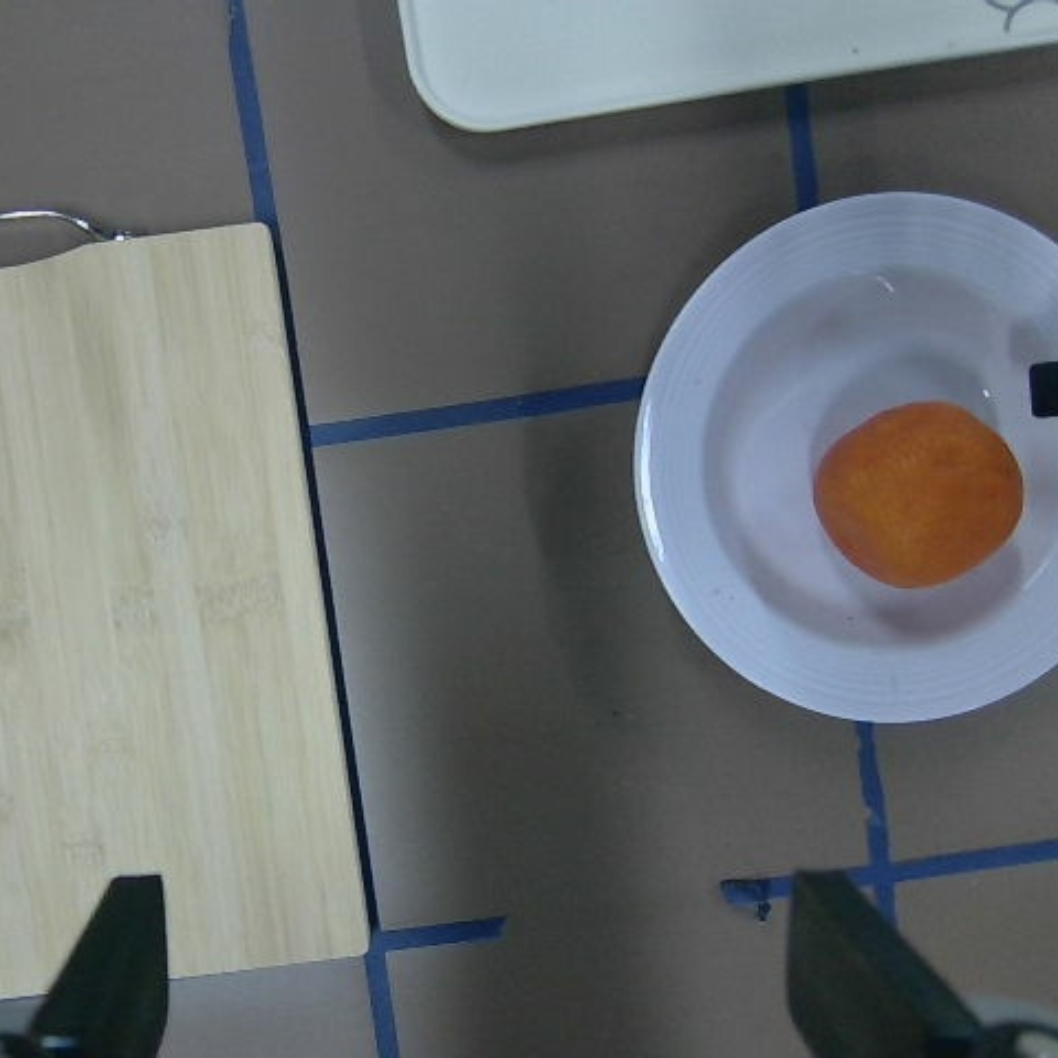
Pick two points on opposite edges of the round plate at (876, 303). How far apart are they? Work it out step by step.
Physical span ≈ 22.3 cm
Endpoints: (861, 197), (861, 719)
Span in pixels = 719 - 197 = 522 px
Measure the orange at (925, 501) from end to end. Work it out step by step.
Physical span ≈ 7.0 cm
Endpoints: (871, 420), (969, 567)
Span in pixels = √((969 - 871)² + (567 - 420)²) = 177 px
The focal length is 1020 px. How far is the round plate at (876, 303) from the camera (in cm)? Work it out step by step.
Distance = focal length × physical span / span in pixels = 1020 × 22.3 / 522 = 43.6 cm
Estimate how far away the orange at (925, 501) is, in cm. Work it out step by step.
Distance = focal length × physical span / span in pixels = 1020 × 7.0 / 177 = 40.3 cm
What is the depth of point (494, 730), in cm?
47.6
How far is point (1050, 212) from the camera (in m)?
0.461
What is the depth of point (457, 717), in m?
0.476
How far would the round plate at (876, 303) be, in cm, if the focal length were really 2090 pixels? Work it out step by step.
Distance = focal length × physical span / span in pixels = 2090 × 22.3 / 522 = 89.3 cm
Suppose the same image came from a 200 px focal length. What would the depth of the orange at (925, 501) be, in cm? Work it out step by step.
Distance = focal length × physical span / span in pixels = 200 × 7.0 / 177 = 7.9 cm
